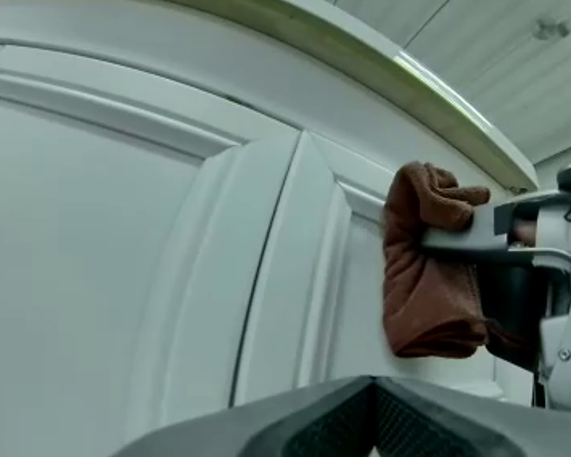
- farthest of the surface at (444,50) and the surface at (225,383): The surface at (444,50)
- lens-to-cloth seen at (428,285) distance: 12.9 centimetres
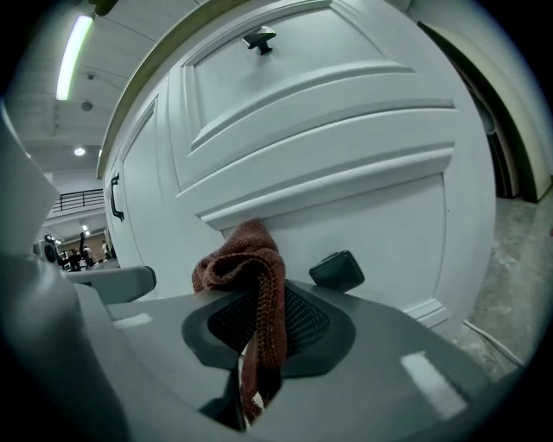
- farthest of the surface at (246,184) and the surface at (349,272): The surface at (246,184)
- lens-to-surface at (223,151) distance: 10.1 centimetres
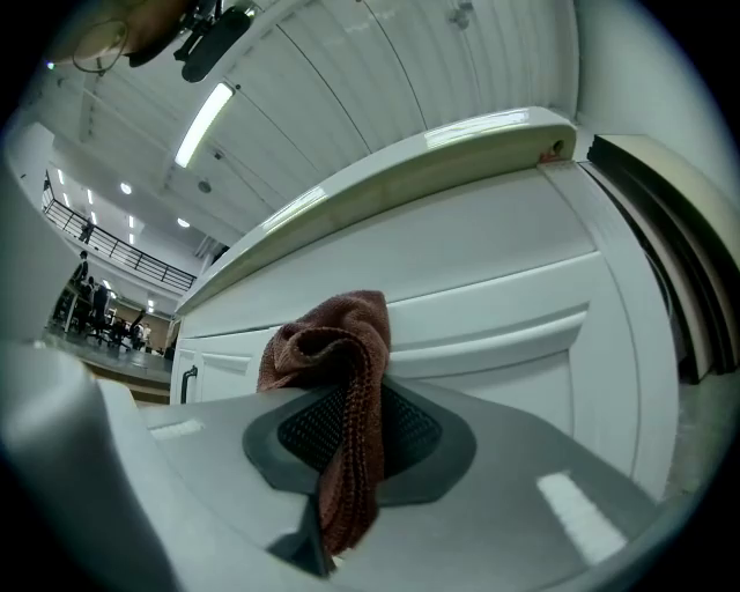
- farthest of the reddish-brown cloth seen at (331,347) and the surface at (296,256): The surface at (296,256)
- lens-to-surface at (379,217) distance: 16.3 centimetres
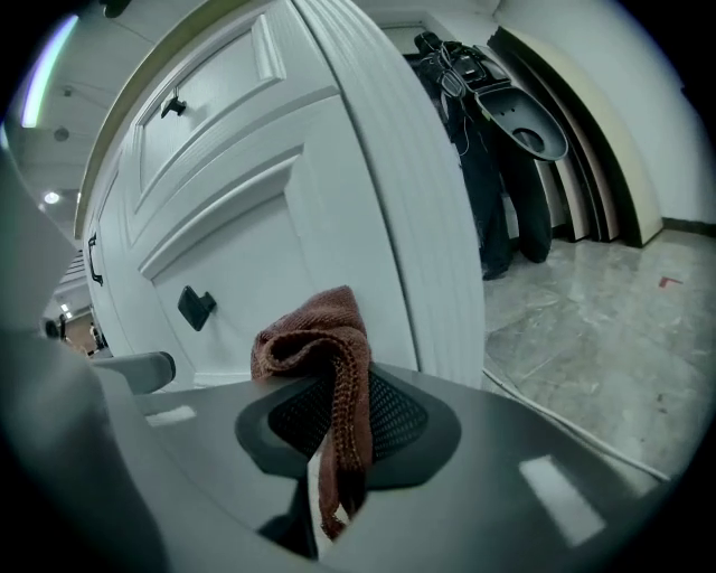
- lens-to-surface at (432,309) distance: 9.9 centimetres
